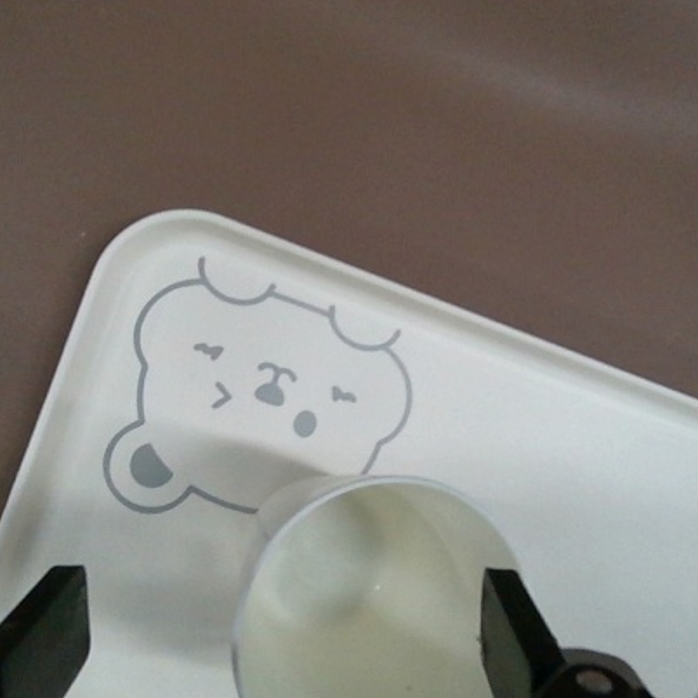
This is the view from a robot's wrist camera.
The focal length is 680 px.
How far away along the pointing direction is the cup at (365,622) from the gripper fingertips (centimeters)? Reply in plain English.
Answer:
Measured along the approach axis, the fingertips are short of the cup at (365,622) by 6.4 centimeters.
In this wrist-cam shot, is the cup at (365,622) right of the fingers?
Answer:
Yes.
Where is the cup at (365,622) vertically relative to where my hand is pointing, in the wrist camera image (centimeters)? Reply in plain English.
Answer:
The end-effector-frame vertical offset from the gripper line to the cup at (365,622) comes out to 3.7 centimeters down.
